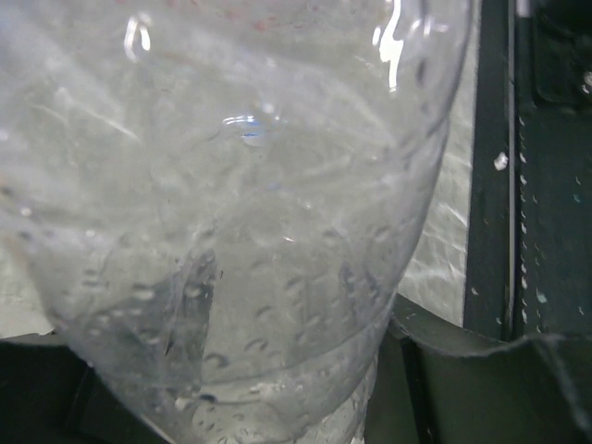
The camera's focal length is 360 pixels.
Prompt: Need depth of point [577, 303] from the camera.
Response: 22.8cm

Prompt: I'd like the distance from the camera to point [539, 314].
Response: 22.9cm

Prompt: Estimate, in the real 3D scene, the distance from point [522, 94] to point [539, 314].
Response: 19.1cm

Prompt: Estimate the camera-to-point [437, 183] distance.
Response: 28.2cm

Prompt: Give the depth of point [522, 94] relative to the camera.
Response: 30.8cm

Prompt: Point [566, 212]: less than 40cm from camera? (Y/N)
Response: Y

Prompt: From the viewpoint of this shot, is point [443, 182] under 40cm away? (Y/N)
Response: Y

